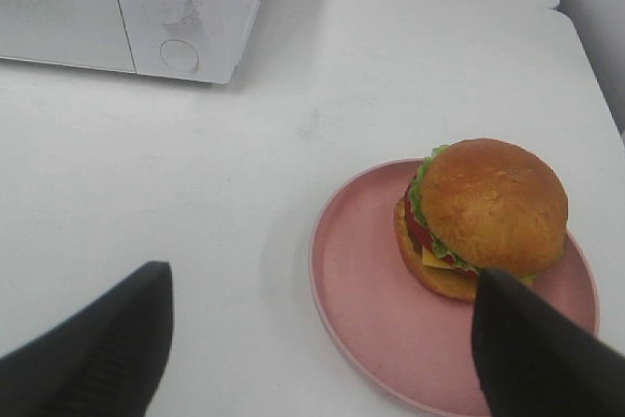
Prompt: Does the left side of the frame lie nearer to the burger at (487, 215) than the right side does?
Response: no

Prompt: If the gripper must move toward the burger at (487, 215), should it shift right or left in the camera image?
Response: right

